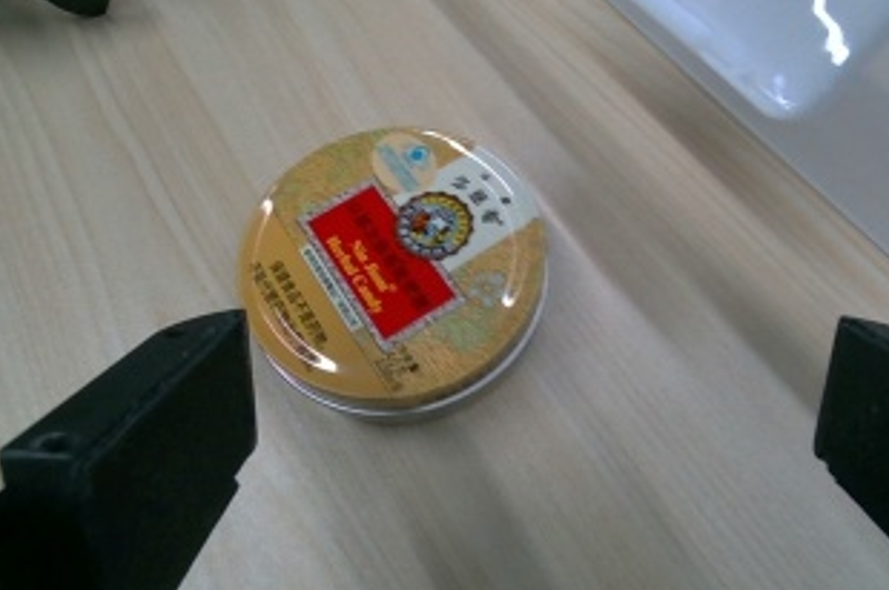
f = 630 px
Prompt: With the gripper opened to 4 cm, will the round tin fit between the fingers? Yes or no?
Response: no

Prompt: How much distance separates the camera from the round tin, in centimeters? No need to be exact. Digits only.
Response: 14

